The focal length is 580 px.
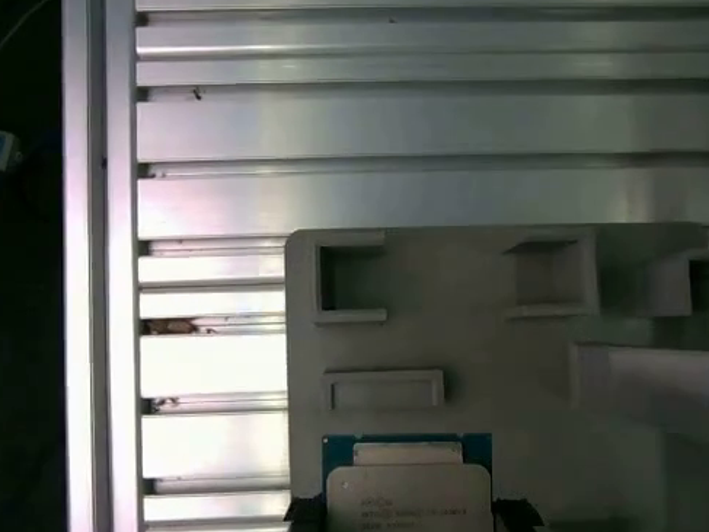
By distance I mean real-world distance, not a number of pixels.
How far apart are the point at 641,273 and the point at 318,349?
16.6 cm

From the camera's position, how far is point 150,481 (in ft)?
0.932

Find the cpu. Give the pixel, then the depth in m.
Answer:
[408,519], 0.138 m

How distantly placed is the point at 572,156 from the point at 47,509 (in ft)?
3.715

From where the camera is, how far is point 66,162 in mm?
298

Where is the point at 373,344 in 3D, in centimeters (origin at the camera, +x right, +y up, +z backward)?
(0.9, -3.9, -28.3)

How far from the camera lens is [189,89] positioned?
0.997 ft

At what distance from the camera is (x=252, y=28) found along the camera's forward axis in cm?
30.5

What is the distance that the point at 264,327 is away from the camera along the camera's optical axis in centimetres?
29.1

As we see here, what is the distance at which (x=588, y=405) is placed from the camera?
0.269 m

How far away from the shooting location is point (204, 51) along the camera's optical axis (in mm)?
305

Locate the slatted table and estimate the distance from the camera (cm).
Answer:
(420, 131), 30.0 cm

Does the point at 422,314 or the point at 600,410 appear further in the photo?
the point at 422,314

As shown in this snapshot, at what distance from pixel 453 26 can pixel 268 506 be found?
0.263 metres

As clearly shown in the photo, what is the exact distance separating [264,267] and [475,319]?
0.358ft

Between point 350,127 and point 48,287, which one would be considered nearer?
point 350,127

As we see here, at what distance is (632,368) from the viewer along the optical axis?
0.722 feet

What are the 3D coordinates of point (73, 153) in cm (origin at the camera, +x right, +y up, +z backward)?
(-14.2, 5.6, -29.8)

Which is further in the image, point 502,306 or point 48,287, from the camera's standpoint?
point 48,287

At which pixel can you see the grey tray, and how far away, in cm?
[492,366], 28.2 cm
